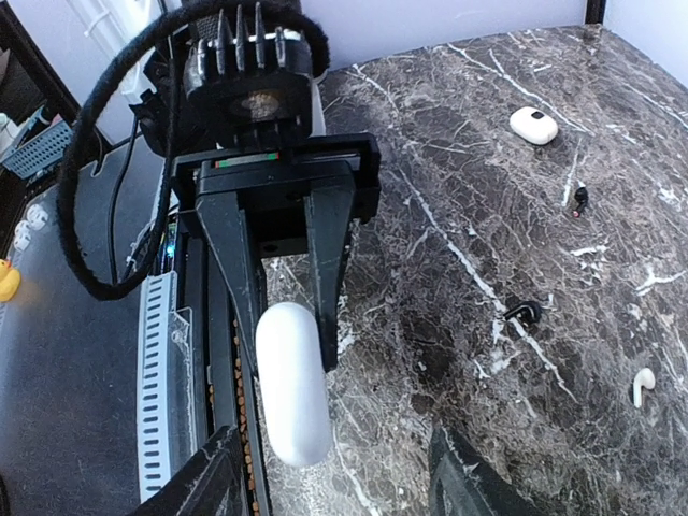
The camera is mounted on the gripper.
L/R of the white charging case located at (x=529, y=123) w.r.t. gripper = right
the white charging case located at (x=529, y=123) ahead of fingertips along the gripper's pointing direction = 31.6 cm
